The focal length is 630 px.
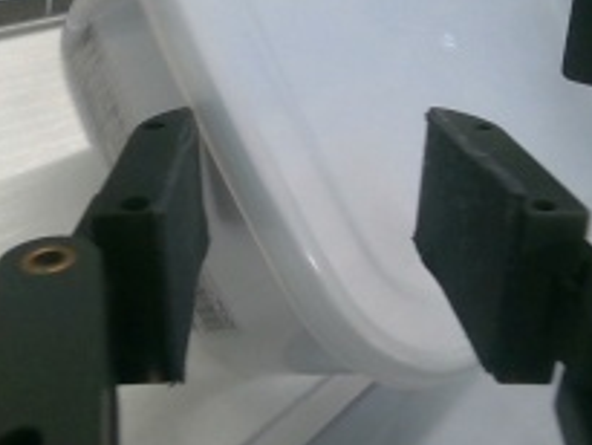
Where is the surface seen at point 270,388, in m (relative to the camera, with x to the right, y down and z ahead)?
(-0.015, 0.094, 0.364)

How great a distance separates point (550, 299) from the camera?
8.5cm

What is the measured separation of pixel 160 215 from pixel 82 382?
2.8cm

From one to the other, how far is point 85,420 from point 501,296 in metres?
0.057

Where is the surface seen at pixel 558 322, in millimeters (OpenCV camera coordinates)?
(35, 13, 85)

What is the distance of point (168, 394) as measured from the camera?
342 millimetres

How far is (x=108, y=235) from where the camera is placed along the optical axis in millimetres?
81

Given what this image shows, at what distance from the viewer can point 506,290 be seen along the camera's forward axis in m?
0.086

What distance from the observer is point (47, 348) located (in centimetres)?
6.2

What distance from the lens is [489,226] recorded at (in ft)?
0.293

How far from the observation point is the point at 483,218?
0.091 m

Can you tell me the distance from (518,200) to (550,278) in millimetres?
11

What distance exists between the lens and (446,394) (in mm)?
420

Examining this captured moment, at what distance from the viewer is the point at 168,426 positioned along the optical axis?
33.3cm

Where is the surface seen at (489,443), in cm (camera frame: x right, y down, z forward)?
(12.2, 13.9, 41.0)
